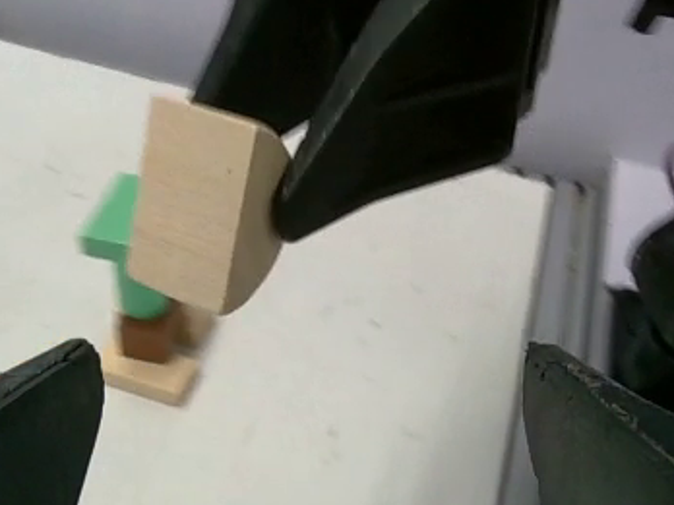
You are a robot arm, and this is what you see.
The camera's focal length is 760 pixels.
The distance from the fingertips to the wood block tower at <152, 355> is 346 mm.
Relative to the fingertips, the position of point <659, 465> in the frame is lower.
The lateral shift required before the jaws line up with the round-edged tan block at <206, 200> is 22 mm to the left.
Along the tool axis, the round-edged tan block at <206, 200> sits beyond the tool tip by 30 mm.
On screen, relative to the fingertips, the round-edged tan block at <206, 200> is higher.
